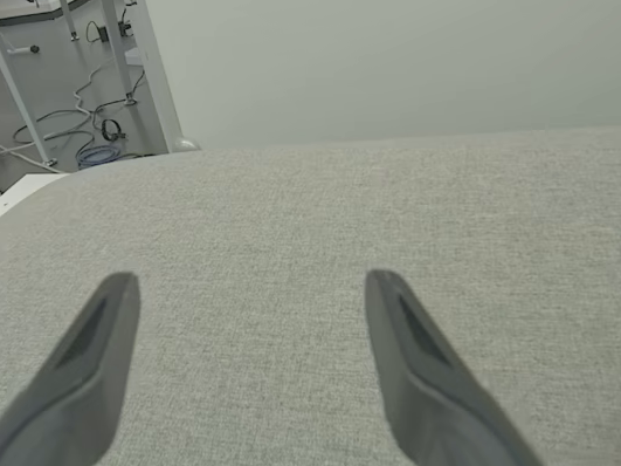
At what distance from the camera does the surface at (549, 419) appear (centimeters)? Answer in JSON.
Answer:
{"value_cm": 21.0}
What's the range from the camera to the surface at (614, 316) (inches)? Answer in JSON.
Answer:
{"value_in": 9.7}
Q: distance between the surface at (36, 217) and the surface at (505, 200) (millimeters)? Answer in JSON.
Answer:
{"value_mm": 324}
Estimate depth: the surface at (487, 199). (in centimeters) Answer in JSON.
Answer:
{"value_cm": 33.1}
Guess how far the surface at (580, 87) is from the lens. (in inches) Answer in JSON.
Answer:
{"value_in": 24.1}
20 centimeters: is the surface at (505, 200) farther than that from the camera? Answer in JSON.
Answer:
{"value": true}
